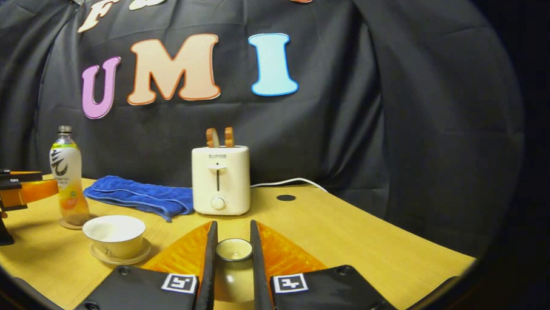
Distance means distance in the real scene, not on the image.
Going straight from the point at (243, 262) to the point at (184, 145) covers 65.6 centimetres.
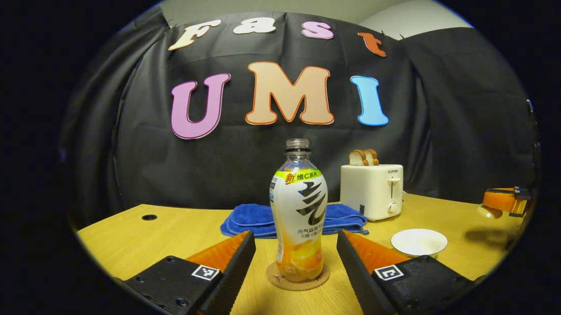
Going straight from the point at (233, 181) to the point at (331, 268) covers 50.7 centimetres.
